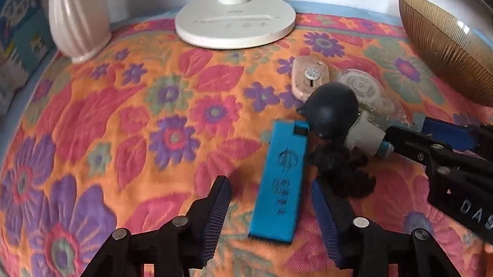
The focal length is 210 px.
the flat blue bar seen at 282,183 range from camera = 12 cm.
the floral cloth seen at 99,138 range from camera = 13 cm.
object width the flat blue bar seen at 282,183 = 2 cm.
